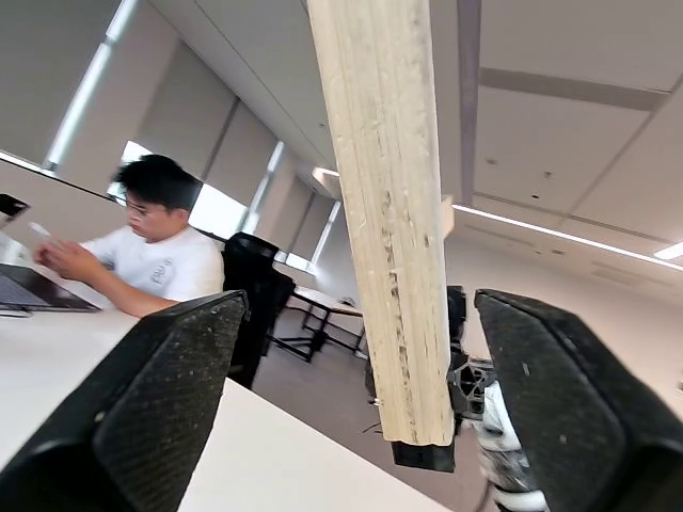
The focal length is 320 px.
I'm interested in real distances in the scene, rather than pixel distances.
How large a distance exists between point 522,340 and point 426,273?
56 mm

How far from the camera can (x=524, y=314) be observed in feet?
0.24

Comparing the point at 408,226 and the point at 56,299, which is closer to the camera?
the point at 408,226

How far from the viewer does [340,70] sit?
106 mm

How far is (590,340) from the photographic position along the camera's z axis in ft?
0.20

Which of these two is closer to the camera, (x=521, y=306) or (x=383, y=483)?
(x=521, y=306)

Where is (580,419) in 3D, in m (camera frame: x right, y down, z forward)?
(0.038, 0.024, 0.054)

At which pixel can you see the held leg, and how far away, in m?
[390,213], 0.114 m

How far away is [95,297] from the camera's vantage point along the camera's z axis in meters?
0.94

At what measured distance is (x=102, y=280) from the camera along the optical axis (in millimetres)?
921

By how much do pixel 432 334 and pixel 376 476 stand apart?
0.60m

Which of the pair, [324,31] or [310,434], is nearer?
[324,31]

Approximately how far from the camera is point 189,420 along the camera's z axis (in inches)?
2.72

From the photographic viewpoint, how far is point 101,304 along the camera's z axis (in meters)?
0.91

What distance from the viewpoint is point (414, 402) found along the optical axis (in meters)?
0.15

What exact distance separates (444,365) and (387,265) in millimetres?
54

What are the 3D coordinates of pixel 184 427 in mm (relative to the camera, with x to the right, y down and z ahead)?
(-35, 31, 67)

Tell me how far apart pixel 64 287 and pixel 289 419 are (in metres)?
0.76
